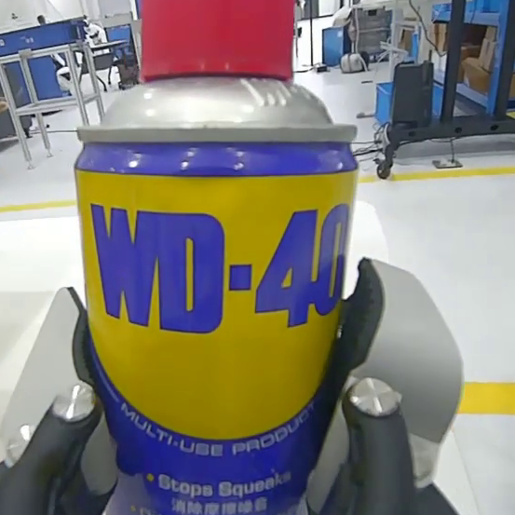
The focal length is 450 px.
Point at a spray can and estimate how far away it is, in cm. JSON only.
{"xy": [216, 181], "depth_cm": 7.6}
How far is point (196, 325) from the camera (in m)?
0.084
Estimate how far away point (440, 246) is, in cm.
158.9
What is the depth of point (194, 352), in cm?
8.6
